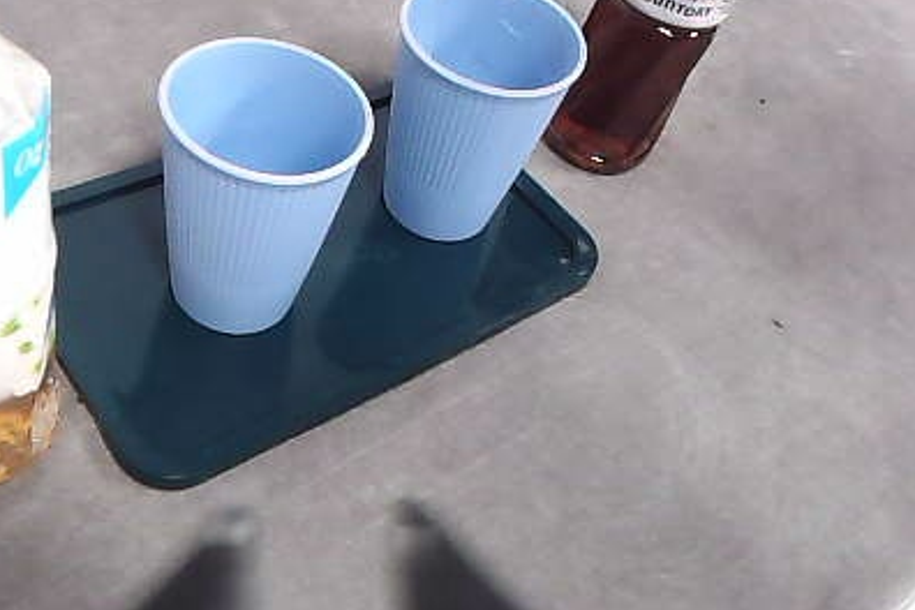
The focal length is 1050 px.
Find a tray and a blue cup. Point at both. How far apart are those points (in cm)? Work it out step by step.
Tray: pixel (188, 403), depth ≈ 43.6 cm
Blue cup: pixel (491, 56), depth ≈ 50.1 cm
Gap in the image plane ≈ 20.9 cm
Depth gap = 50.1 − 43.6 = 6.5 cm
Distance = √(gap in the image plane² + depth gap²) = √(20.9² + 6.5²) = 21.9 cm
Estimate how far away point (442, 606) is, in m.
0.095
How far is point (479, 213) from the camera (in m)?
0.511
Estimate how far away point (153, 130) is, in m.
0.543
